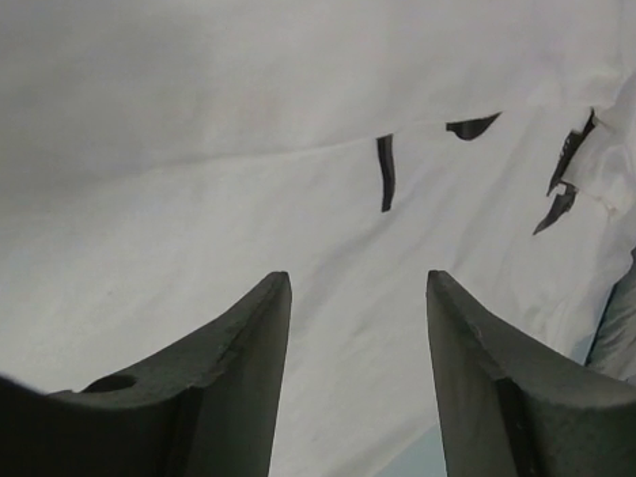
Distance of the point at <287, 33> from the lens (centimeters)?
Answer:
17.2 centimeters.
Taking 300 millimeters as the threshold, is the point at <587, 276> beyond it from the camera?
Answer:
Yes.
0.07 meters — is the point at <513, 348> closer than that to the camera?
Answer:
No.
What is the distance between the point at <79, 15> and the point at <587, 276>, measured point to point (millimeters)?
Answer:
490 millimeters.
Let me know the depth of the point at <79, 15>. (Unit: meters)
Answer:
0.134 meters.
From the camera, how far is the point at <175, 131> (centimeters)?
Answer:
16.4 centimeters.
